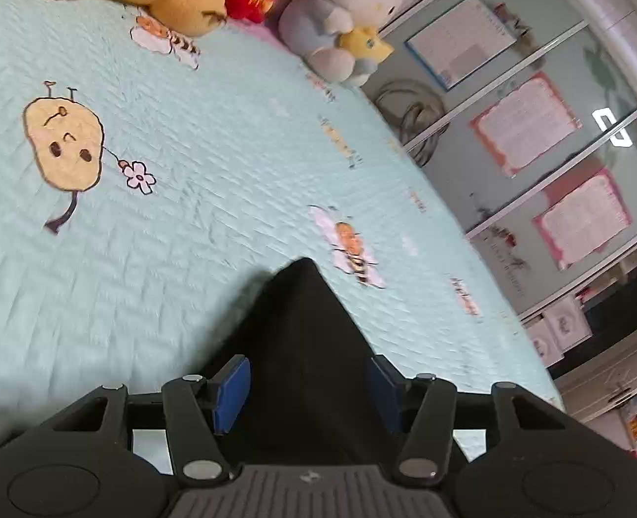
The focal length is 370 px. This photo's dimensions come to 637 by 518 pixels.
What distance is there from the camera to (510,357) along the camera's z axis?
0.952 metres

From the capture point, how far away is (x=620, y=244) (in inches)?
73.15

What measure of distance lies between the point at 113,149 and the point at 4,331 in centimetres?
17.6

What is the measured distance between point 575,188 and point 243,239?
7.876 ft

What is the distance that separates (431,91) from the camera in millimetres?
2116

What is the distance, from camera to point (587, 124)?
1775 mm

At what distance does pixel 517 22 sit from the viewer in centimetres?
174.1

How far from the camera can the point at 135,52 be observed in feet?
1.141

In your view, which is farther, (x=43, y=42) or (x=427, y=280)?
(x=427, y=280)

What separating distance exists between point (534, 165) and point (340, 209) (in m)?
2.071

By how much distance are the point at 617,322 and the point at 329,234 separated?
3747mm

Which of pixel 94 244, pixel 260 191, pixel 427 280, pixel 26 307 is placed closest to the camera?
pixel 26 307

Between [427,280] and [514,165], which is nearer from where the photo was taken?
[427,280]

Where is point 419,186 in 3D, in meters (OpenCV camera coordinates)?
(0.347, -0.249, 1.203)

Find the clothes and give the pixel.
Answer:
[301,334]

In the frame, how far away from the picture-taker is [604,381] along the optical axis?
2318 millimetres

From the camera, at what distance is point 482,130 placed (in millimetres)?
2080

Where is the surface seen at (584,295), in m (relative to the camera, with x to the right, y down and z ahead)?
(1.881, 0.240, 2.073)
